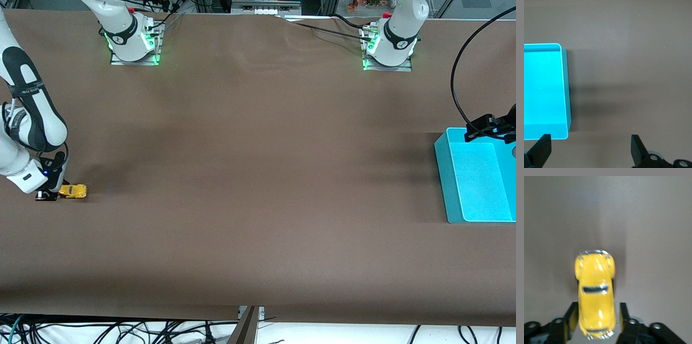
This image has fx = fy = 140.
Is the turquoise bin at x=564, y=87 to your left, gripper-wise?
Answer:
yes
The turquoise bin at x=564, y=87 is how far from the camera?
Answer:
17.4in
